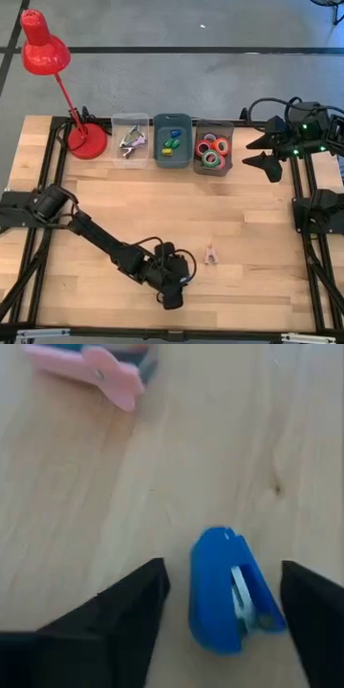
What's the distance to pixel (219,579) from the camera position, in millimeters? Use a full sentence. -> In camera coordinates, pixel (219,579) has a depth of 92 mm.
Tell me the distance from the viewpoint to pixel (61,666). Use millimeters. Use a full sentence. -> The distance from the camera to pixel (61,666) is 42 mm.
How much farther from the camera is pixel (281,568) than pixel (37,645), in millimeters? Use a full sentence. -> Pixel (281,568) is more remote from the camera than pixel (37,645) by 58 mm.
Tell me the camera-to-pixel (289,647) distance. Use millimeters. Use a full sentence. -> Measured from the camera, pixel (289,647) is 91 mm away.
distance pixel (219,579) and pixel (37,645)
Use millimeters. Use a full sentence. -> The direct distance between pixel (219,579) and pixel (37,645) works out to 63 mm.
